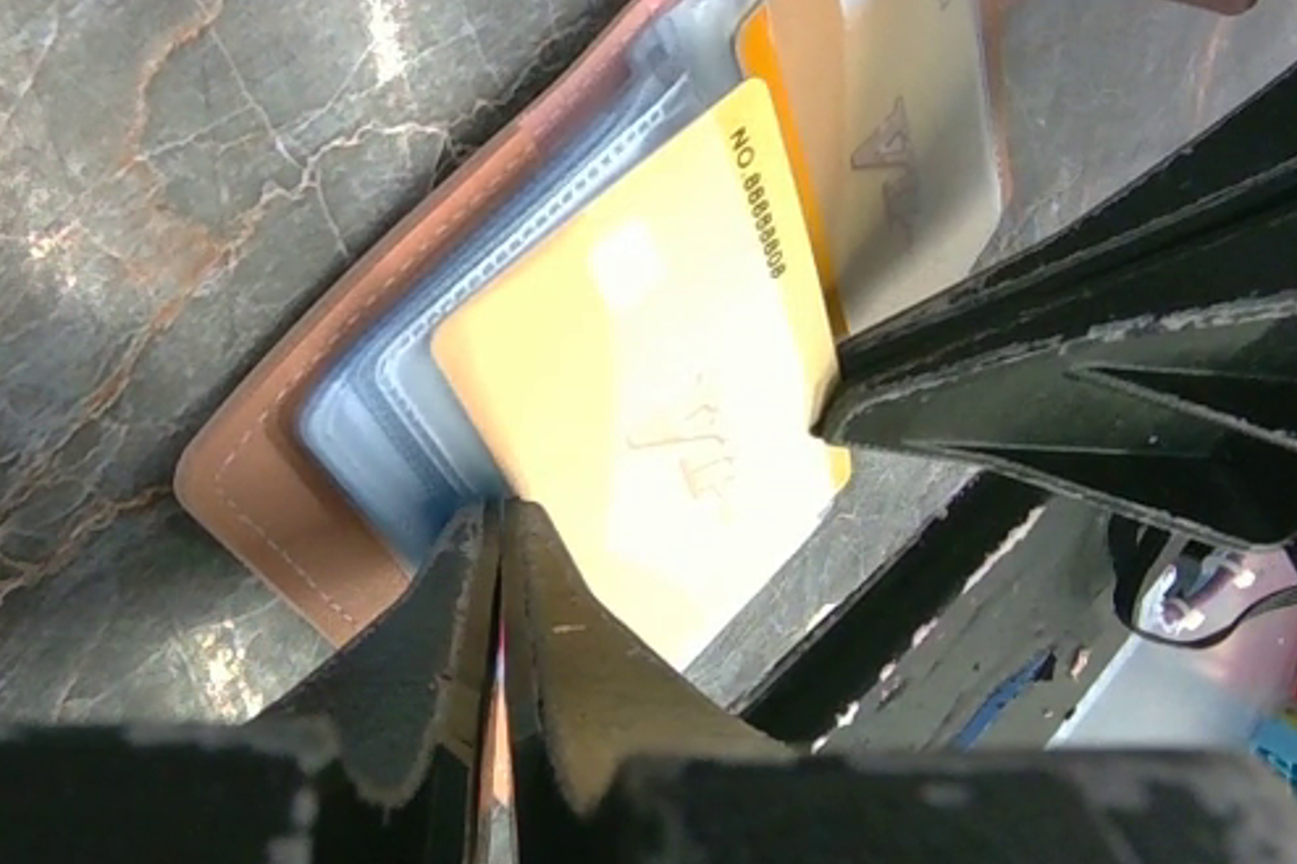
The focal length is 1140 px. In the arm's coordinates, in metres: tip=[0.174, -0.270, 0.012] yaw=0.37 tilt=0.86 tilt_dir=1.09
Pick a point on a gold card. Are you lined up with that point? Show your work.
Gold card: at (636, 358)
Going straight down, the gripper lands at: (459, 508)
Error right in the image ≈ 0.020 m
Error up in the image ≈ 0.020 m
Image right, in the arm's axes = (cos(yaw), sin(yaw)) = (cos(0.37), sin(0.37)) = (0.932, 0.362)
Image up, in the arm's axes = (-sin(yaw), cos(yaw)) = (-0.362, 0.932)
Move = error right * image right + error up * image up = 0.020 * (0.932, 0.362) + 0.020 * (-0.362, 0.932) = (0.011, 0.026) m
Target = tip + move = (0.174, -0.270) + (0.011, 0.026) = (0.185, -0.244) m
Length of the move = sqrt(0.011^2 + 0.026^2) = 0.028 m
Lined up (within 0.02 m)? 0.028 >= 0.02, so no
